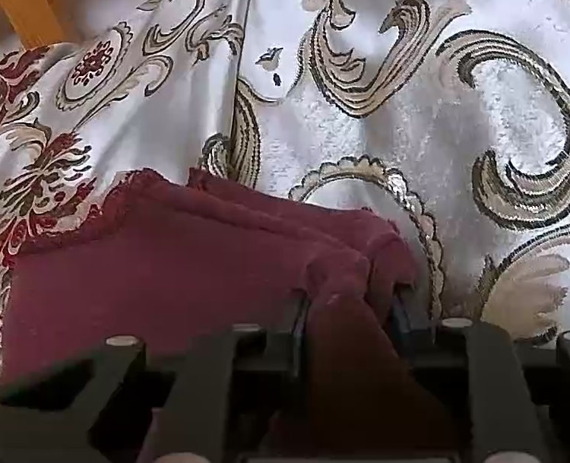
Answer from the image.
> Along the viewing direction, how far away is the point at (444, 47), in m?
It's roughly 0.188 m from the lens.
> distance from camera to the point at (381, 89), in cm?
It's roughly 20.6 cm from the lens.
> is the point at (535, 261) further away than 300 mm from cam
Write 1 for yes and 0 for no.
0
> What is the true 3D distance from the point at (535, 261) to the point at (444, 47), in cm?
approx 8.8 cm
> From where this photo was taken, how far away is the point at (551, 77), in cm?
Close to 15.9 cm.
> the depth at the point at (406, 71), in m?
The depth is 0.198 m.
